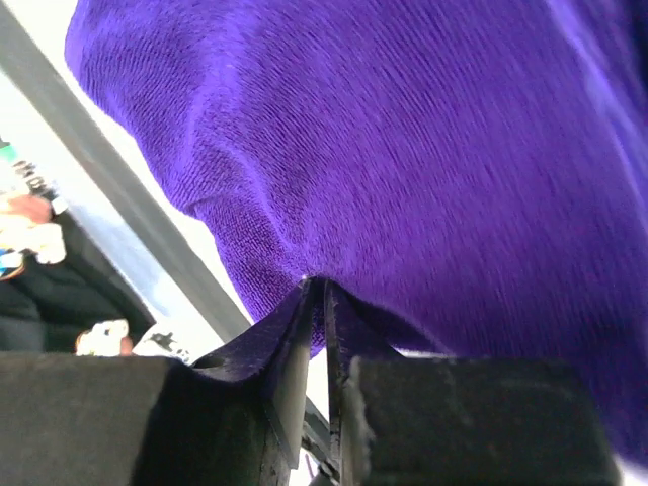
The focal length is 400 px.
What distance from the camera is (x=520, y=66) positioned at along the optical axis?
0.251 feet

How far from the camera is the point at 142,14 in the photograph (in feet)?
0.420

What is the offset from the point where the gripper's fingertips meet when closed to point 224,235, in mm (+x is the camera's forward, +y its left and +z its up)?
(6, 37, 21)

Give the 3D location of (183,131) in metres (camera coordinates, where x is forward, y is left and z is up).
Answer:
(0.140, 0.052, 0.039)

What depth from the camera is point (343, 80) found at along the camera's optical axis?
3.91 inches

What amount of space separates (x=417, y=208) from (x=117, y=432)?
85 mm

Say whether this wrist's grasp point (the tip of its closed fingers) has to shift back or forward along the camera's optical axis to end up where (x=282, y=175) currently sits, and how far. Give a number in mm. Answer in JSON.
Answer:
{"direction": "back", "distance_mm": 27}

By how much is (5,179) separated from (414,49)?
96.2 cm

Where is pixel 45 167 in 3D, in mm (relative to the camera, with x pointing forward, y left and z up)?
(529, 386, 99)

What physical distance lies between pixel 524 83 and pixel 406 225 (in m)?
0.044

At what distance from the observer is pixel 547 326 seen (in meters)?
0.097

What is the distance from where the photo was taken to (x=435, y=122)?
0.302 feet

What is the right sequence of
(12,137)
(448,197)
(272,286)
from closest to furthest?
(448,197) → (272,286) → (12,137)

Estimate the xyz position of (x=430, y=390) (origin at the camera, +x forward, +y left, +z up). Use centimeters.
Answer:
(3.2, -0.8, -1.2)

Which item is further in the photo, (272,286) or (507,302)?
(272,286)

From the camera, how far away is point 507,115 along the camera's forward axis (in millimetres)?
82

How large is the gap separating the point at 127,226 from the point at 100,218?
107 mm

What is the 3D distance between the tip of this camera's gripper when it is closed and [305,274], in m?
0.014

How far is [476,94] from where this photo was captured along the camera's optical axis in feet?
0.276

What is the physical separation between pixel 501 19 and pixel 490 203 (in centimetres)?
3.8

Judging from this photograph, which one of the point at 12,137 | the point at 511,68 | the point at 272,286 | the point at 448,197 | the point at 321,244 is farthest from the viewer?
the point at 12,137

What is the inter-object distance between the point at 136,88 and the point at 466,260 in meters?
0.128

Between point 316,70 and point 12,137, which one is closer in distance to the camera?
point 316,70

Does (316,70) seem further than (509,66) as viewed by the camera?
Yes

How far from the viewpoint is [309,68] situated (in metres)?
0.103

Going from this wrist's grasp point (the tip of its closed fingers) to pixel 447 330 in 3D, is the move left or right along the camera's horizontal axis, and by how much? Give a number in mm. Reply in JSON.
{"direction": "right", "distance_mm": 39}

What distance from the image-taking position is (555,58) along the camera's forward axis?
73 millimetres
